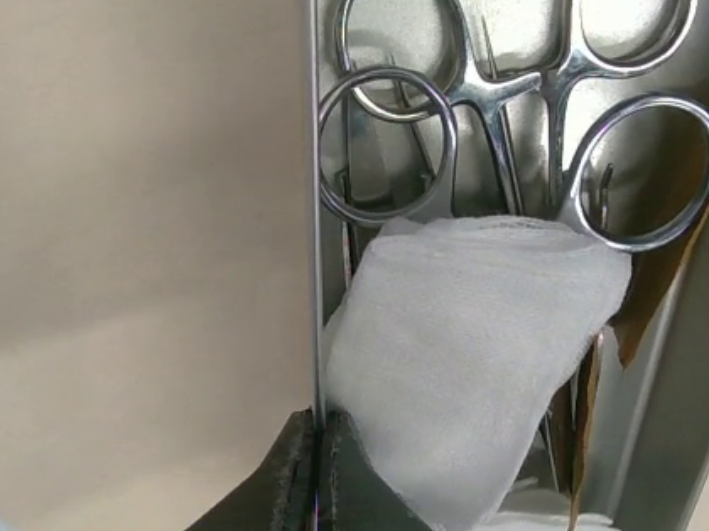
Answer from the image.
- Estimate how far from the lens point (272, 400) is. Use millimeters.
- Somewhere near 208 mm.
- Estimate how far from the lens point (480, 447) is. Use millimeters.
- Somewhere near 153 mm.
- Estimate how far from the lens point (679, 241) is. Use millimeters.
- Somewhere near 197 mm.
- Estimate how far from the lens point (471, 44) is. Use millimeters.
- Somewhere near 180 mm.
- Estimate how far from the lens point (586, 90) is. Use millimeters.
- Somewhere near 193 mm.
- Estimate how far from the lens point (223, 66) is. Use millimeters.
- Somewhere near 158 mm.
